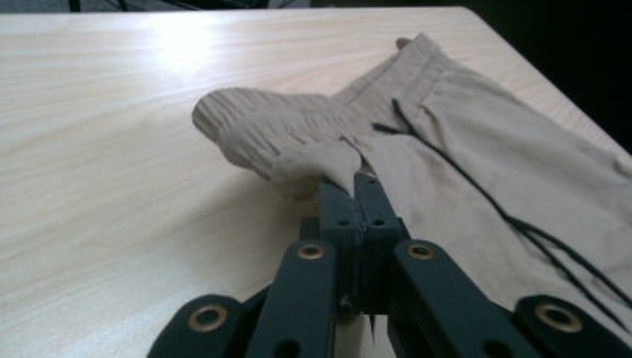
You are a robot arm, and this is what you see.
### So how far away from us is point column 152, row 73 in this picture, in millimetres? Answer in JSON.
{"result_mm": 238}

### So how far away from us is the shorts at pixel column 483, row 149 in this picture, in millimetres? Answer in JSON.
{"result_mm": 301}

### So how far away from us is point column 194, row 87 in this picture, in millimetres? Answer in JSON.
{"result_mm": 245}

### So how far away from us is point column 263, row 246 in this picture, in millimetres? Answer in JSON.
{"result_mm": 197}

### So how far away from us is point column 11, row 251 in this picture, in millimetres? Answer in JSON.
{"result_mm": 152}

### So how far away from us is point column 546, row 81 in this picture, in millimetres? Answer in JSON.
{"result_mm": 508}

